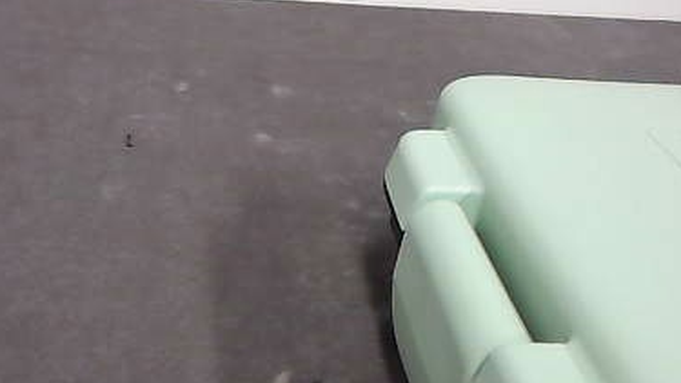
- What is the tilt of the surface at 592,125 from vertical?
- About 89°.
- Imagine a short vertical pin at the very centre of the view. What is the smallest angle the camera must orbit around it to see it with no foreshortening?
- About 30°.
